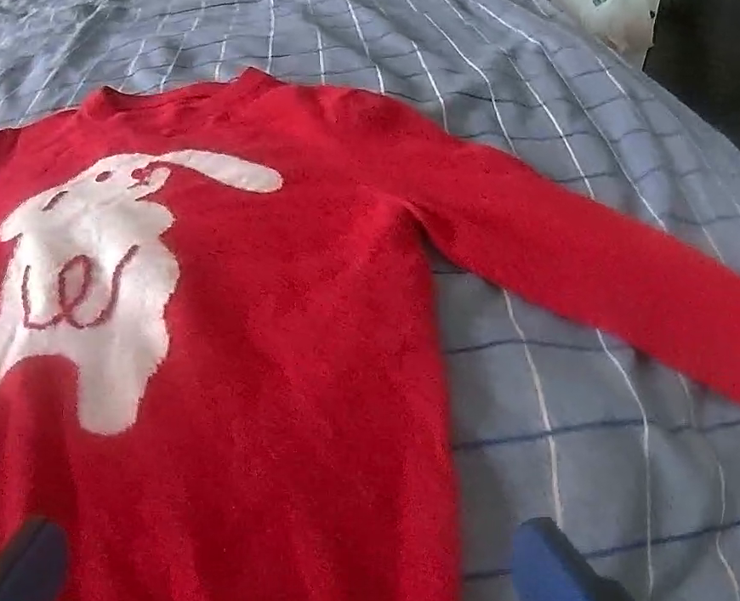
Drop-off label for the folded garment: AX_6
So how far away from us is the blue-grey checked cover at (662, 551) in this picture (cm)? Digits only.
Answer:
18.1
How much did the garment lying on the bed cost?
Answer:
The photo doesn't show its price, so I can't tell.
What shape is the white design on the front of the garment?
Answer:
A long-eared animal
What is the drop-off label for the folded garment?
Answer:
AX_6
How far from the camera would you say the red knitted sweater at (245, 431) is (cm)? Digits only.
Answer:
19.9
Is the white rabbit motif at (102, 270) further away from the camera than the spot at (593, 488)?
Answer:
Yes.
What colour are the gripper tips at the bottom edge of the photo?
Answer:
The gripper tips are dark blue.
